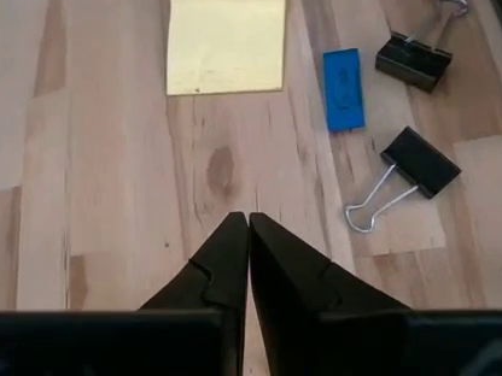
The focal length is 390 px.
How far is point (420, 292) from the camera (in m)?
0.184
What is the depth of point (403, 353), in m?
0.035
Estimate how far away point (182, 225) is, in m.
0.235
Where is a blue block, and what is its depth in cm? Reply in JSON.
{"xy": [342, 89], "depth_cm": 21.5}
